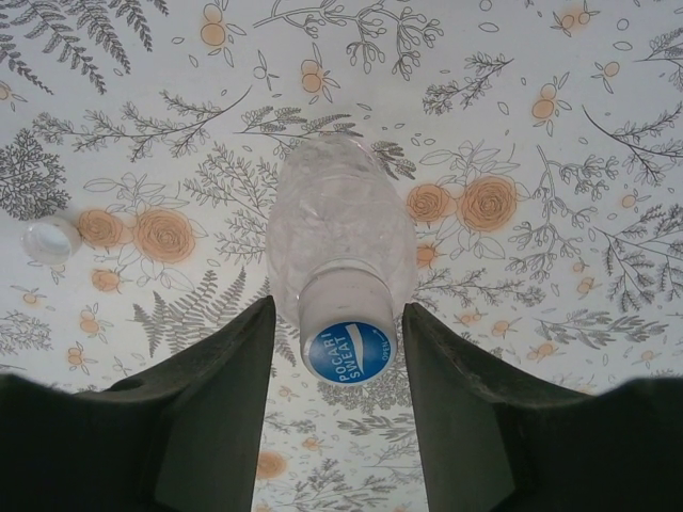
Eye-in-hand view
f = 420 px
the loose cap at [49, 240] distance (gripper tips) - 218 mm.
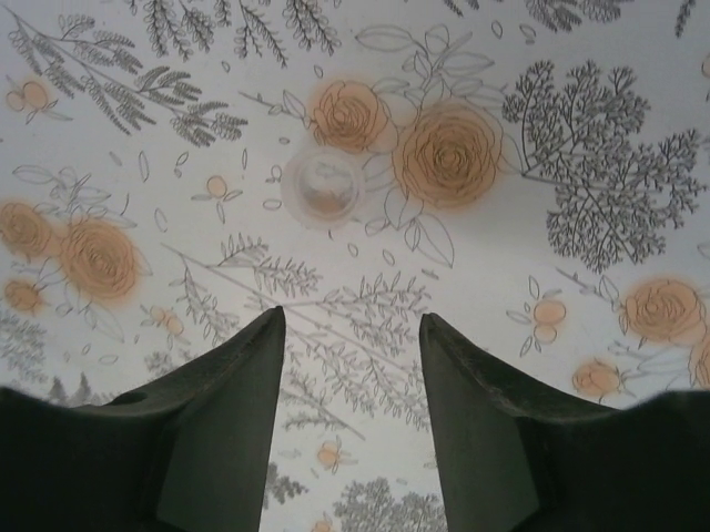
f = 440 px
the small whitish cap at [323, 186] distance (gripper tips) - 62 mm.
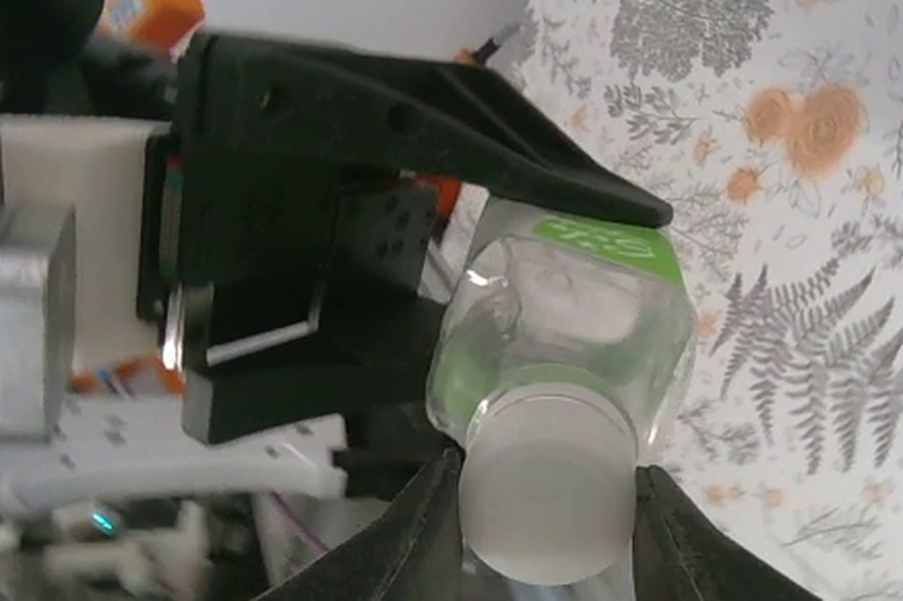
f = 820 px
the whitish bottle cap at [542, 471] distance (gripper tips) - 14 mm.
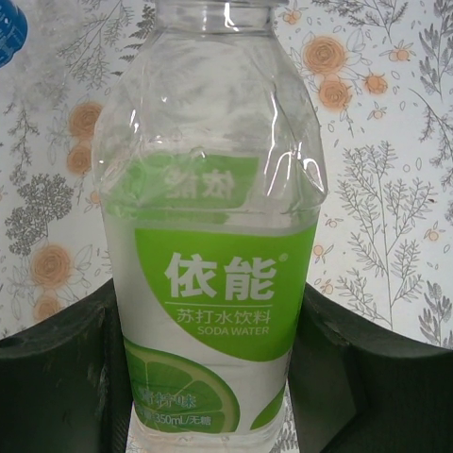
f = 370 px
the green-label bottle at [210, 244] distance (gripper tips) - 66 mm.
